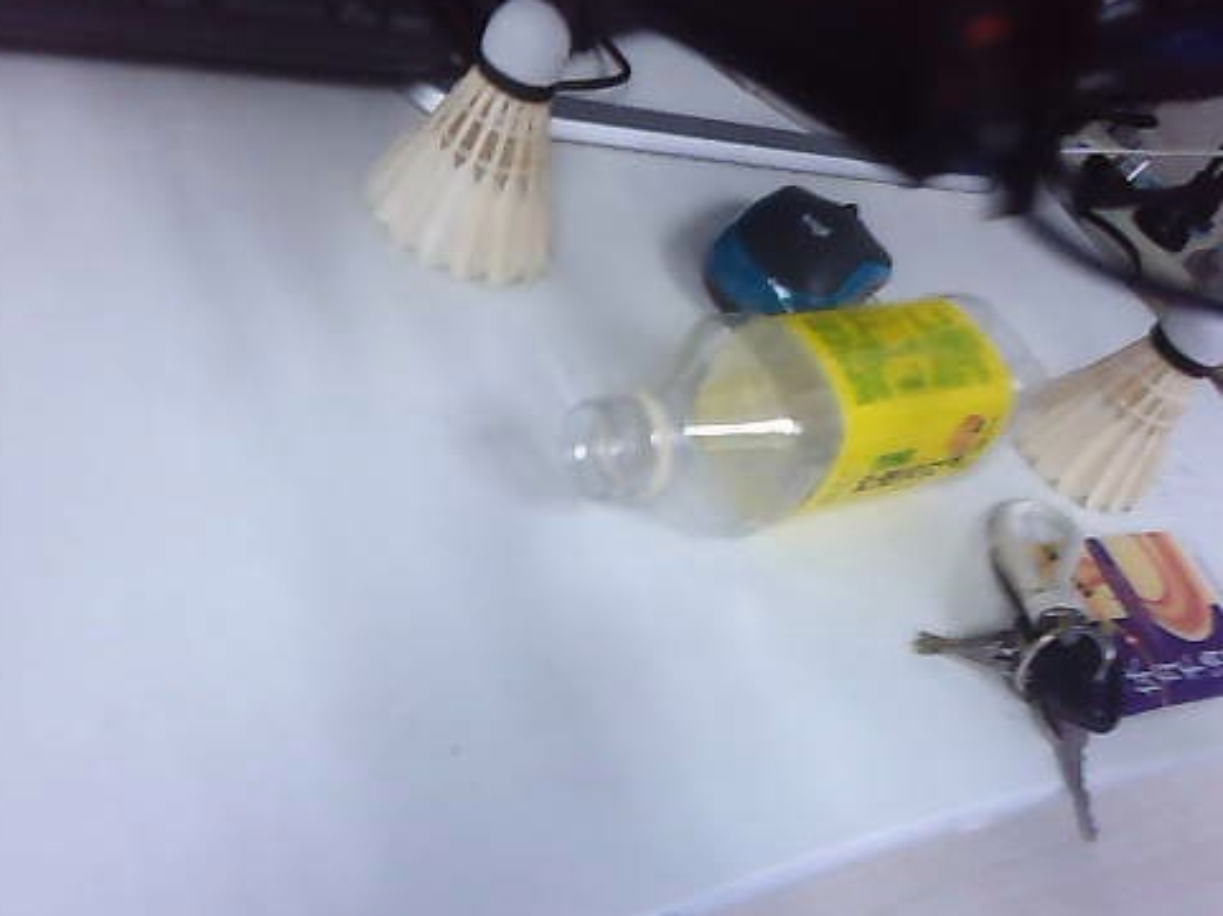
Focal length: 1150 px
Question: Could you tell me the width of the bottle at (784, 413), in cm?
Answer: about 6 centimeters

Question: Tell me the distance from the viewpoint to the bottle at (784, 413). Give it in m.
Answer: about 0.33 meters

